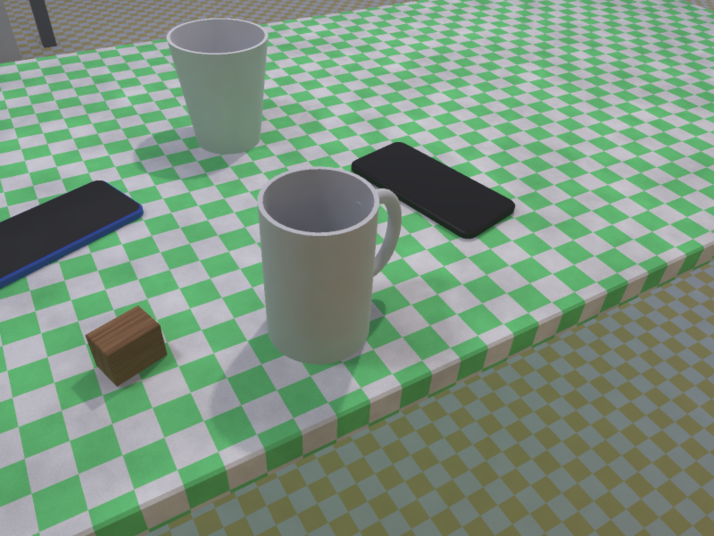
camera range gap the phone @ column 435, row 189 over the block @ column 127, row 345 ... 7.2in
line length the phone @ column 435, row 189 to the cup @ column 221, row 80 ... 8.5in
the mug @ column 322, row 264 camera distance ... 13.6in
the cup @ column 221, row 80 depth value ... 21.4in
the block @ column 127, row 345 to the spot at pixel column 587, row 468 dist ... 35.4in
